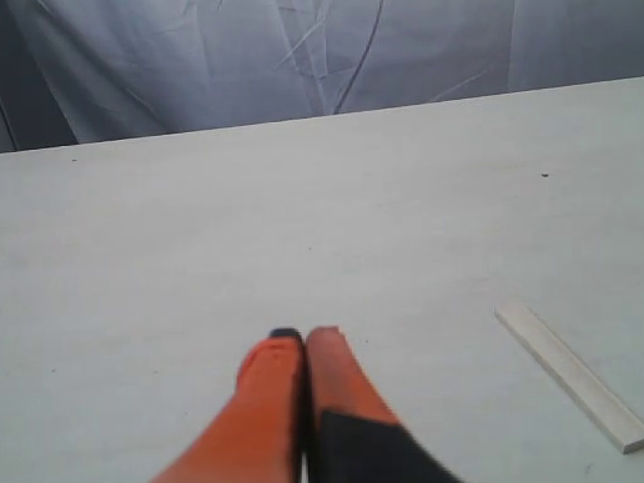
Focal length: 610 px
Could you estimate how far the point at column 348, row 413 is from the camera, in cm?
~8.6cm
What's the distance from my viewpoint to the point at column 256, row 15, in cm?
~75.5cm
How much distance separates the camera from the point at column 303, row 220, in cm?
~50.9cm
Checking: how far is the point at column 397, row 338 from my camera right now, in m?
~0.386m
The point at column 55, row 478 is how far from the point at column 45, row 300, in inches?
~6.3in
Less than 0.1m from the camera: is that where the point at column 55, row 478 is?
No
